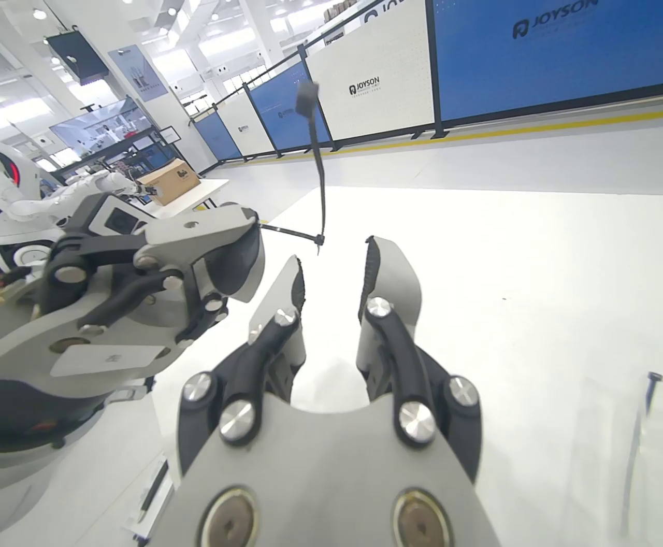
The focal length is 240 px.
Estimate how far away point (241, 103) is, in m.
3.443
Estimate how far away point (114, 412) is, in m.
1.232
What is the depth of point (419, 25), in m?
1.761
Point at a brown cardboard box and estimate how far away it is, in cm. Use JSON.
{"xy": [173, 179], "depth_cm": 148.9}
